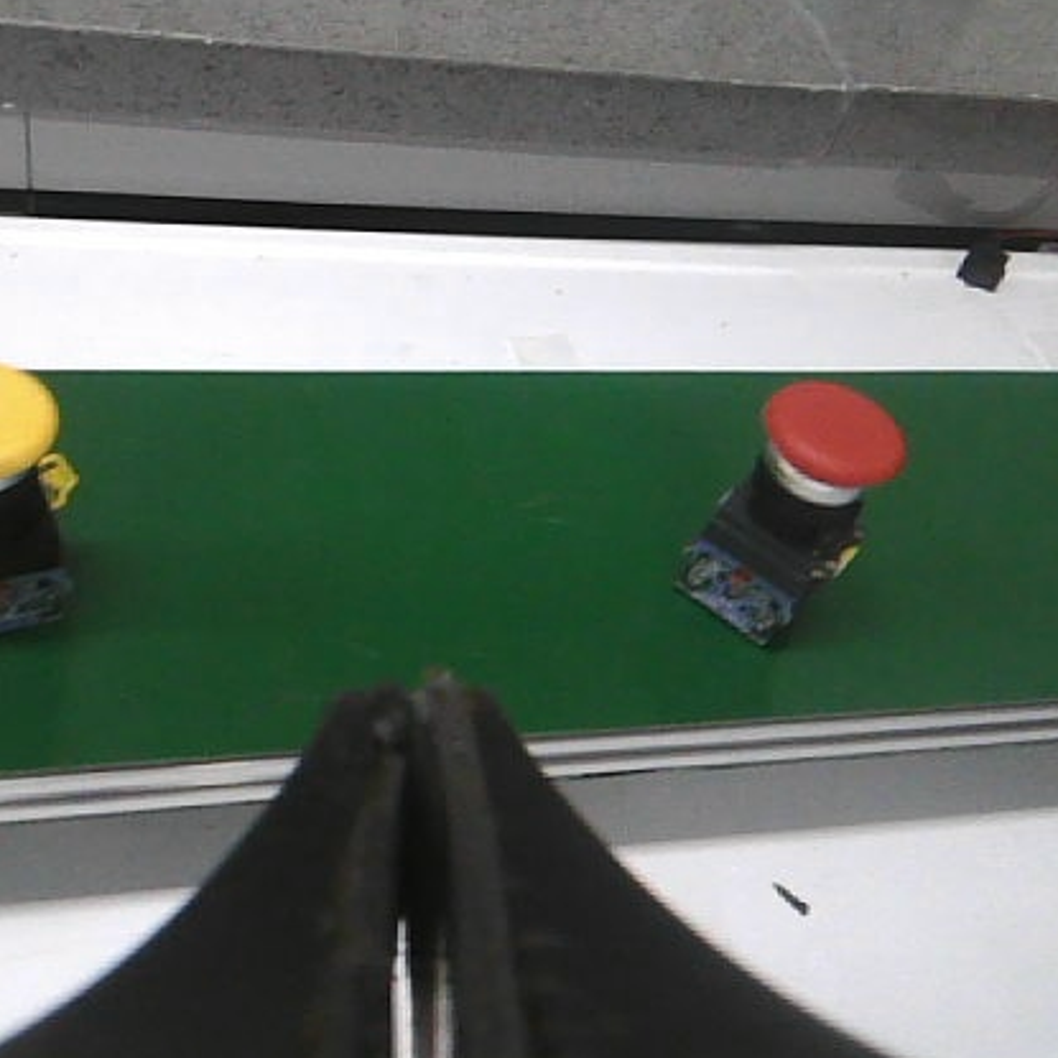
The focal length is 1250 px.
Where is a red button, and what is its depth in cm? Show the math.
Position in the image: (832, 432)
Opposite edges: (766, 406), (903, 461)
Apparent size = sqrt((903 - 766)^2 + (461 - 406)^2) = 148 px
Actual size: about 3.8 cm
Depth = focal length * actual size / apparent size = 1250 * 3.8 / 148 = 32.1 cm
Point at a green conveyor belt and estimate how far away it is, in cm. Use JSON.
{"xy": [289, 539], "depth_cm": 37.5}
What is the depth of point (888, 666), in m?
0.381
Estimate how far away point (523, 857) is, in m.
0.085
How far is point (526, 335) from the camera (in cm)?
57.2
